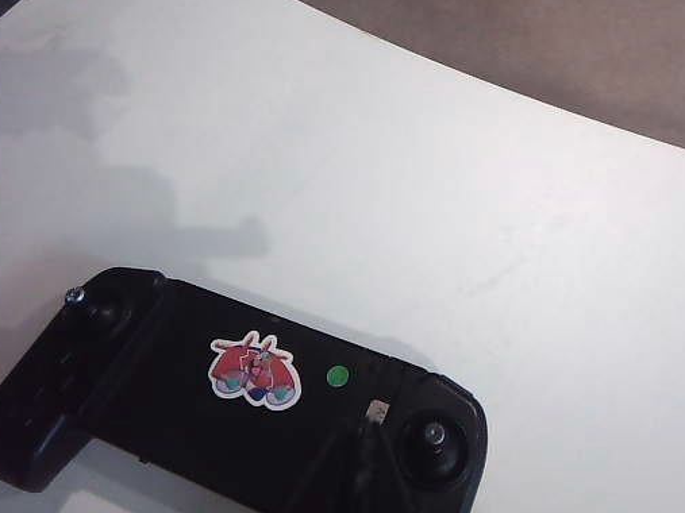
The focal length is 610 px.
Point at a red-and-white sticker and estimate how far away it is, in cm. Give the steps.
Pixel: (253, 371)
Edges: (214, 359), (298, 378)
Span in the image = sqrt((298 - 214)^2 + (378 - 359)^2) = 86 px
Physical span ≈ 4.2 cm
Distance = focal length * physical span / span in the image = 610 * 4.2 / 86 = 29.8 cm
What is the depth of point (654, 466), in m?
0.280
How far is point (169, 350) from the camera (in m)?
0.296
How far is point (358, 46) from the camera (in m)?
0.414
